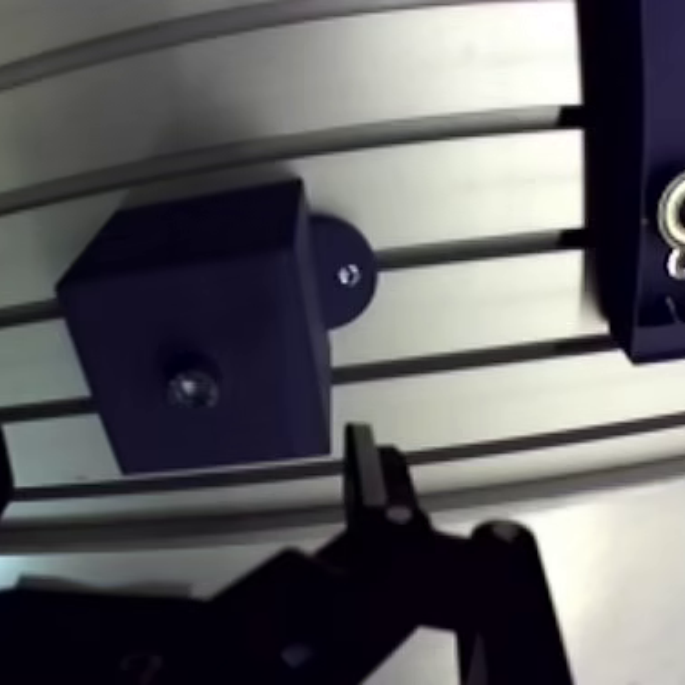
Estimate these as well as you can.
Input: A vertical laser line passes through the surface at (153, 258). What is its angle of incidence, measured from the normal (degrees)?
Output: 88°
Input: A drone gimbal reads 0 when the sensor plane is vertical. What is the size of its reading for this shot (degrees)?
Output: 60°
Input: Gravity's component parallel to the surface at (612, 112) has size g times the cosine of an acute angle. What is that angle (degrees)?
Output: 10°
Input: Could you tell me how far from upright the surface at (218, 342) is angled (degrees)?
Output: 89°
